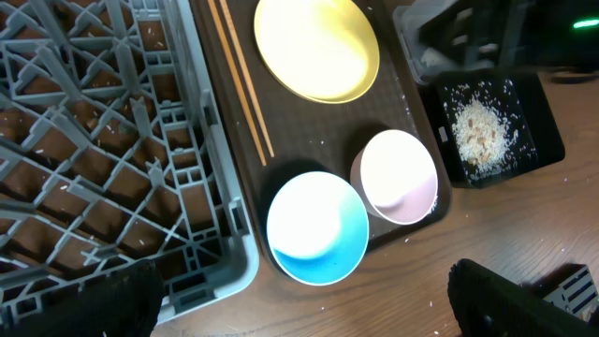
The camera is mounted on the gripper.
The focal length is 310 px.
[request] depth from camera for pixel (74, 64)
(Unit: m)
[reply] 0.296
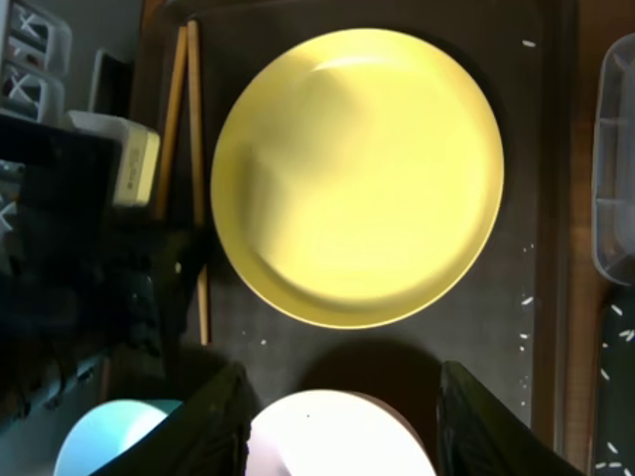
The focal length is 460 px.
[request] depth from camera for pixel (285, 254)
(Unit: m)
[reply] 0.306
